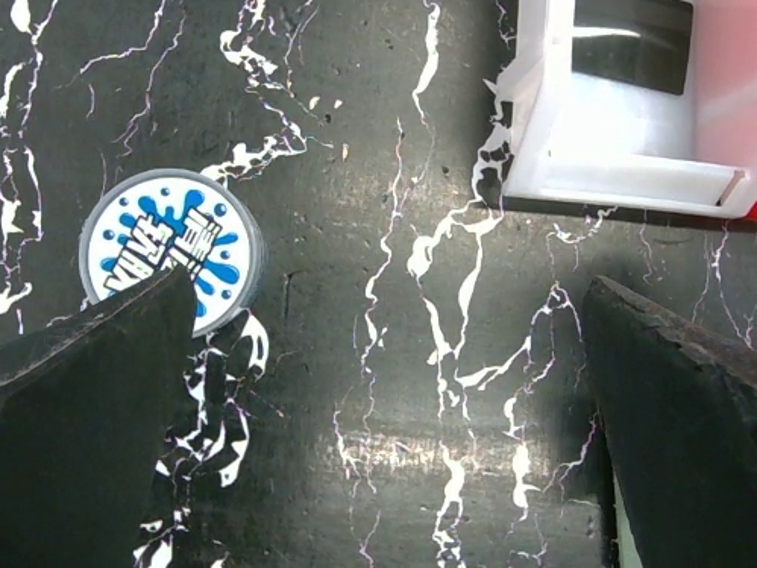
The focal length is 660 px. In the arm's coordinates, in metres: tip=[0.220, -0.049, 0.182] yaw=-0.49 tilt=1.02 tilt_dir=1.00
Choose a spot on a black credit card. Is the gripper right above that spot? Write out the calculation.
Black credit card: pixel (630, 22)
Where the gripper would land: (338, 293)
Error right in the image ~ 0.152 m
Error up in the image ~ 0.144 m
Image right, in the arm's axes = (cos(yaw), sin(yaw)) = (cos(-0.49), sin(-0.49)) = (0.882, -0.471)
Image up, in the arm's axes = (-sin(yaw), cos(yaw)) = (0.471, 0.882)
Move = error right * image right + error up * image up = 0.152 * (0.882, -0.471) + 0.144 * (0.471, 0.882) = (0.202, 0.055) m
Goal = tip + move = (0.220, -0.049) + (0.202, 0.055) = (0.422, 0.006) m
Length of the move = sqrt(0.202**2 + 0.055**2) = 0.209 m
Lined up (within 0.02 m)? 0.209 >= 0.02, so no
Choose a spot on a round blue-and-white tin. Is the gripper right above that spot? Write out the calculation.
Round blue-and-white tin: pixel (170, 219)
Where the gripper would land: (338, 293)
Error right in the image ~ -0.067 m
Error up in the image ~ 0.026 m
Image right, in the arm's axes = (cos(yaw), sin(yaw)) = (cos(-0.49), sin(-0.49)) = (0.882, -0.471)
Image up, in the arm's axes = (-sin(yaw), cos(yaw)) = (0.471, 0.882)
Move = error right * image right + error up * image up = -0.067 * (0.882, -0.471) + 0.026 * (0.471, 0.882) = (-0.047, 0.054) m
Goal = tip + move = (0.220, -0.049) + (-0.047, 0.054) = (0.173, 0.005) m
Length of the move = sqrt((-0.047)**2 + 0.054**2) = 0.072 m
Lined up (within 0.02 m)? 0.072 >= 0.02, so no
